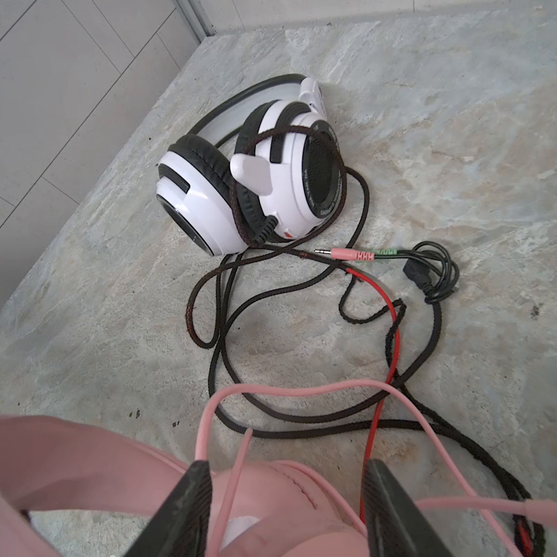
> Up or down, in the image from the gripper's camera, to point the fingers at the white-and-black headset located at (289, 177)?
Up
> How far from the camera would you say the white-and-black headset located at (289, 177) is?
21.8 cm
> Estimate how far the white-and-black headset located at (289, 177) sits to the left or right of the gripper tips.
Right 0.6 cm
